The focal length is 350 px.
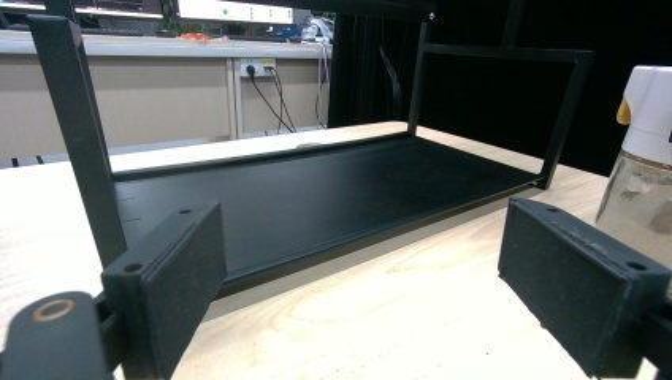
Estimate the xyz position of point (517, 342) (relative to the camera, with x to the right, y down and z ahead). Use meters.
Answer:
(0.090, 0.076, 0.170)

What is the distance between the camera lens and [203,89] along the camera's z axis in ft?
4.727

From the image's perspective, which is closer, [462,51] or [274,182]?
[274,182]

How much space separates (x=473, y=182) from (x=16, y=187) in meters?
0.416

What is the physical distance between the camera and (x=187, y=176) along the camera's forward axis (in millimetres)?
303

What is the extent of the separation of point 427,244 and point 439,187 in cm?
9.0

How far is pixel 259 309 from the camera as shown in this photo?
181mm

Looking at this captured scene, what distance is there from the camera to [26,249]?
21.5cm

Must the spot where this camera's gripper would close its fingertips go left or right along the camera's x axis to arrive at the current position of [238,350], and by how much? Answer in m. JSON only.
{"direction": "left", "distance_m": 0.053}

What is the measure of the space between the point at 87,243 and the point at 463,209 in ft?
0.944

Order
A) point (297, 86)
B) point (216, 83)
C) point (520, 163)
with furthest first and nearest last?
point (297, 86) > point (216, 83) > point (520, 163)

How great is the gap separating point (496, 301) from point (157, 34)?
1.854m

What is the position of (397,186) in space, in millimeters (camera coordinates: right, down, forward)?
(57, -4, 319)

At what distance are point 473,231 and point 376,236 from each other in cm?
8.9

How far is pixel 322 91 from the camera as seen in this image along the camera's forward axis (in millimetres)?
1842

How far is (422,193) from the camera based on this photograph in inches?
12.18

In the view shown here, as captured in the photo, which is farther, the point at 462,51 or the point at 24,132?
the point at 24,132

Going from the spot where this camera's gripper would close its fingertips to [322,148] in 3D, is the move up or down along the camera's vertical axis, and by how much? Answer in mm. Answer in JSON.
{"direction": "up", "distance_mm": 54}

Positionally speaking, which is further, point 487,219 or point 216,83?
point 216,83

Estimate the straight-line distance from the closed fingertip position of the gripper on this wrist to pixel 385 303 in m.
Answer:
0.097

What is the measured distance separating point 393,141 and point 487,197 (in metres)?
0.166

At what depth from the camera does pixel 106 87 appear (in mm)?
1226

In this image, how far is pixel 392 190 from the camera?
30.9 centimetres

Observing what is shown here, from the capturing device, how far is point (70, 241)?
22.7 cm

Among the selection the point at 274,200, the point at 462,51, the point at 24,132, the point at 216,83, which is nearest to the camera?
the point at 274,200

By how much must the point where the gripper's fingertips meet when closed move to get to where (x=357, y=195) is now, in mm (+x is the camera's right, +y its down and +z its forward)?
(9, -3, 182)

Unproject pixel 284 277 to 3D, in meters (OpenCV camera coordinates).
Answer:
(-0.030, 0.052, 0.206)
